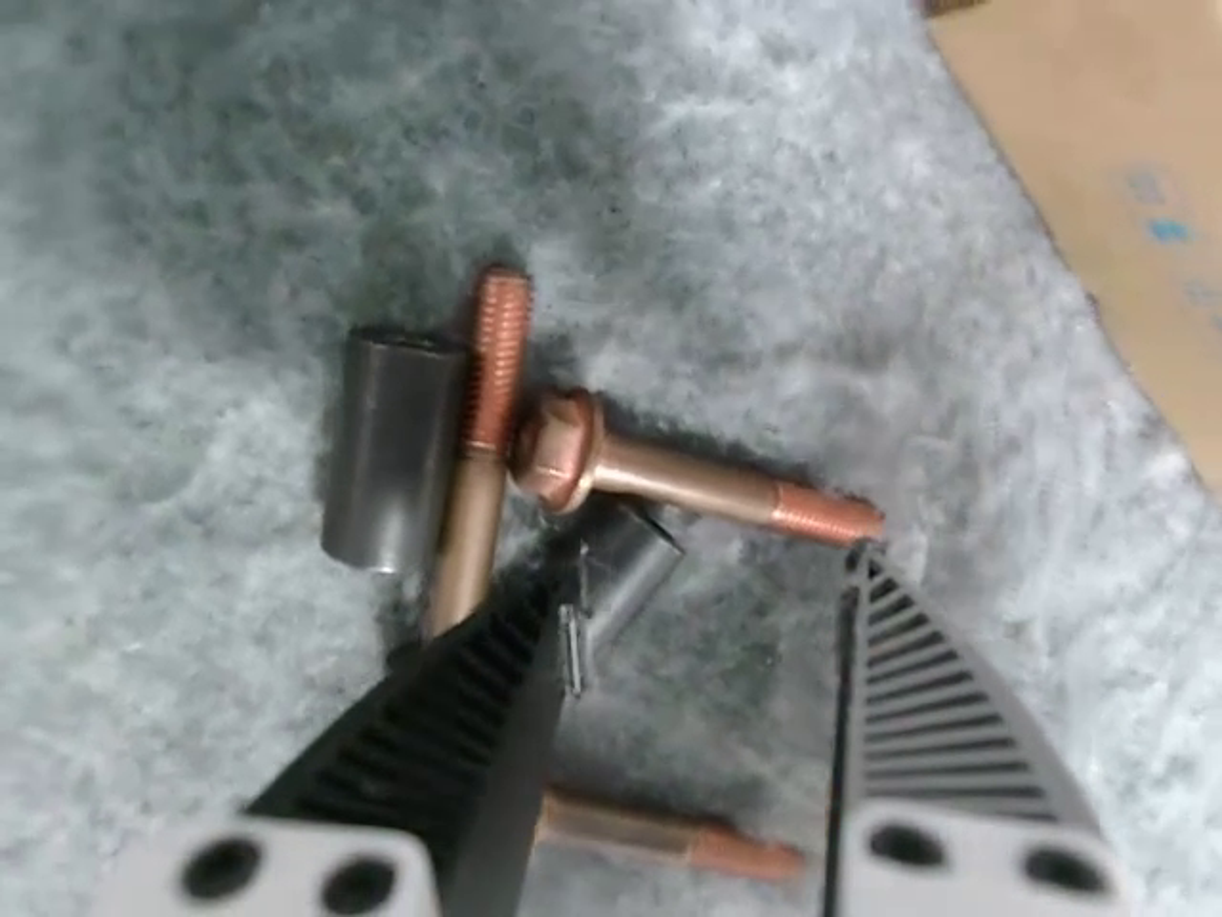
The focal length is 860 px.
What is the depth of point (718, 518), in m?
0.157
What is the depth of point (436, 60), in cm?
12.6
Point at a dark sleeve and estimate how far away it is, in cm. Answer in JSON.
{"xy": [394, 447], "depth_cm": 12.6}
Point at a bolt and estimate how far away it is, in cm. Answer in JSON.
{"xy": [695, 490], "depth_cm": 14.8}
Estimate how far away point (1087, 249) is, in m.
0.159
